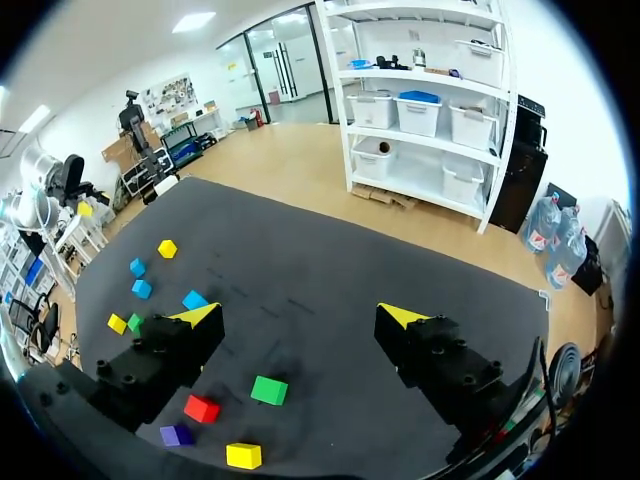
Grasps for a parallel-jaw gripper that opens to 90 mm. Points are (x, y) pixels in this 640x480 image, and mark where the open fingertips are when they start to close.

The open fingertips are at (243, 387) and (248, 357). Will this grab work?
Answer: No

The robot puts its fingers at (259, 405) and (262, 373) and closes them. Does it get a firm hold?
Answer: Yes

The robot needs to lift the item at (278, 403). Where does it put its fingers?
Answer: [[253, 385], [293, 397]]

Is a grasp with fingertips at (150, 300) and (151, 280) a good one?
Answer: No

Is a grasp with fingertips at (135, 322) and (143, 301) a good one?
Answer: No

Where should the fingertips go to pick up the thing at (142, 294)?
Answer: [[137, 304], [149, 280]]

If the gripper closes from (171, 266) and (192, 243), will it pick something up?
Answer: No

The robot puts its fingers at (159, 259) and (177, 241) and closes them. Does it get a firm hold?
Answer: Yes

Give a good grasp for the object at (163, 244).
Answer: [[159, 262], [179, 241]]

